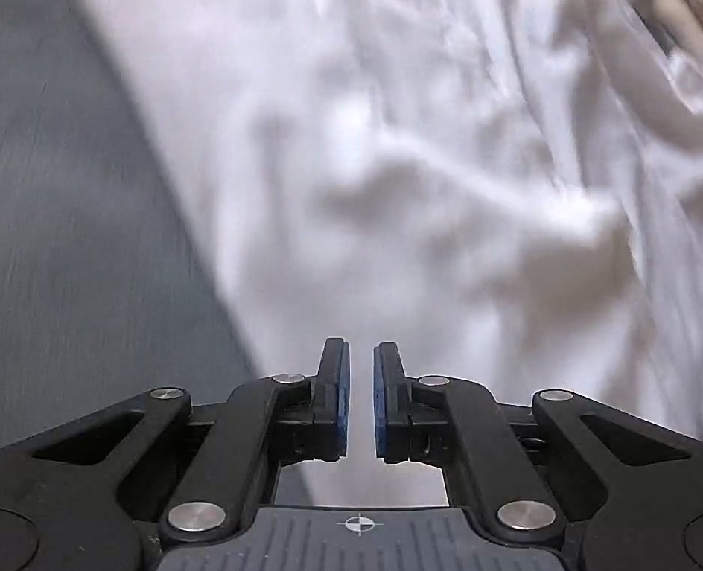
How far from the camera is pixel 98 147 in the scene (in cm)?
17.6

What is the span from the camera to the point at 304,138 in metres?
0.215

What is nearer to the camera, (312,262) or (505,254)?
(312,262)

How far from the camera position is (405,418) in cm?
10.1

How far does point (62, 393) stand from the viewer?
14.7 cm

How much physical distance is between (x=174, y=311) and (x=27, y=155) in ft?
0.246

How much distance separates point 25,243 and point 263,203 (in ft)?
0.279

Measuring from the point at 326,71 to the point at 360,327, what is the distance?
116mm

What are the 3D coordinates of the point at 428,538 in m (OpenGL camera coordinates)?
(0.009, -0.032, -0.064)

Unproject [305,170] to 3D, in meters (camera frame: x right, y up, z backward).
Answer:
(-0.018, 0.044, -0.209)

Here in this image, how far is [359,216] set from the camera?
8.39 inches

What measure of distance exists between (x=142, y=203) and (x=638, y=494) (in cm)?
16.7

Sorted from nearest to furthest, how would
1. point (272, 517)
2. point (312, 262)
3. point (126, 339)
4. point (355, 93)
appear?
1. point (272, 517)
2. point (126, 339)
3. point (312, 262)
4. point (355, 93)

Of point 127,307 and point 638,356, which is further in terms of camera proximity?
point 638,356

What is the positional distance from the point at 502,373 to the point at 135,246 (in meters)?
0.147

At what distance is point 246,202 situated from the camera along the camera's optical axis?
0.634 ft

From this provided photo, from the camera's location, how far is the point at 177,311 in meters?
0.171

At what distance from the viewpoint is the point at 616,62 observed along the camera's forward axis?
1.112 ft

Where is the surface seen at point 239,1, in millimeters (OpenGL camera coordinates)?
(-52, 127, -224)

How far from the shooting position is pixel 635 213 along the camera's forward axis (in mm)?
308

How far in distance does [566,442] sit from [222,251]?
0.133 metres

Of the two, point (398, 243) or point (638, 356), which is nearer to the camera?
point (398, 243)

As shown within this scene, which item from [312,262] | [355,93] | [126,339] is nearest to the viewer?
[126,339]
